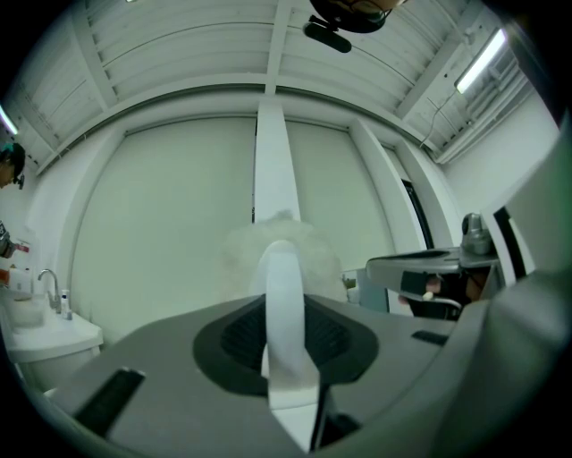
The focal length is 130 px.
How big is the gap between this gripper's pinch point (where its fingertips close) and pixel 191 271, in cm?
67.1

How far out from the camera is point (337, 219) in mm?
822

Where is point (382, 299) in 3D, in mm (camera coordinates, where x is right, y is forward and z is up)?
(846, 925, -599)

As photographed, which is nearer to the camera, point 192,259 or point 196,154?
point 192,259

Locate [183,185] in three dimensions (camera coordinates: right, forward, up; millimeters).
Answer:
(-629, 707, 275)

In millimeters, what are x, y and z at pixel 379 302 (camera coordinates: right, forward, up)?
(834, 950, -644)

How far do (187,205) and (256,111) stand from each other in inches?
42.89

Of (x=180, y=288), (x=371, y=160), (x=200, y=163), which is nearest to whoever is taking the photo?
(x=180, y=288)

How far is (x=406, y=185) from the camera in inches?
49.45

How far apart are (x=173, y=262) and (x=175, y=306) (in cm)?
22.0

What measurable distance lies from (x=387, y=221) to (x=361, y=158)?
0.670m

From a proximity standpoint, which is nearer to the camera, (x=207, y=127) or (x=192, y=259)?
(x=192, y=259)

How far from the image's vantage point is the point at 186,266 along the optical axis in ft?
1.881

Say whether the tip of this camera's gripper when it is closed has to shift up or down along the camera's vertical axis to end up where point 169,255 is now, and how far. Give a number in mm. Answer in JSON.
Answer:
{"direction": "down", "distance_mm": 82}

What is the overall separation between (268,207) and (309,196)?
36.9 centimetres

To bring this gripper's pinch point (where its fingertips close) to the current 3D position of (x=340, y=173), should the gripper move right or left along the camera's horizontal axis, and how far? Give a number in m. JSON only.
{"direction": "right", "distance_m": 0.443}

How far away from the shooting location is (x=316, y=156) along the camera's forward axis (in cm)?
99.7

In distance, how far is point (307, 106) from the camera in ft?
3.382

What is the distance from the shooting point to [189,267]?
575 millimetres

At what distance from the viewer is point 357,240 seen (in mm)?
799

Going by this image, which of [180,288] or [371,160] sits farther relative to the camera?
[371,160]

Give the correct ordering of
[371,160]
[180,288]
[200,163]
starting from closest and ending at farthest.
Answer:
[180,288]
[200,163]
[371,160]

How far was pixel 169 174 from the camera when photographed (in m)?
0.711

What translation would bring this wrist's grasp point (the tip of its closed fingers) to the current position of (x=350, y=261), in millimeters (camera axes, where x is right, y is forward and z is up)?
(388, 631, -139)

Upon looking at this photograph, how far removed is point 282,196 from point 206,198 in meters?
0.453

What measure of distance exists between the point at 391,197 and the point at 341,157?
1.753ft

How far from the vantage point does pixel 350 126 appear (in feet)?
3.967
